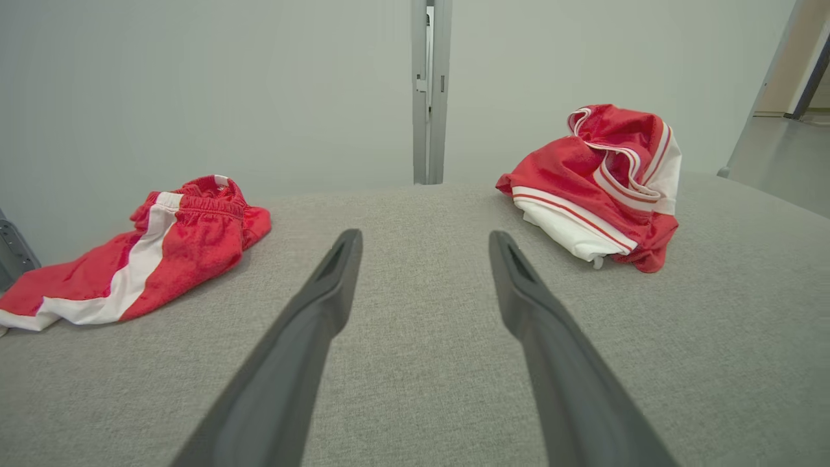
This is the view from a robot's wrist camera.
The real-world width of the garment at column 592, row 185 is close to 153 millimetres.
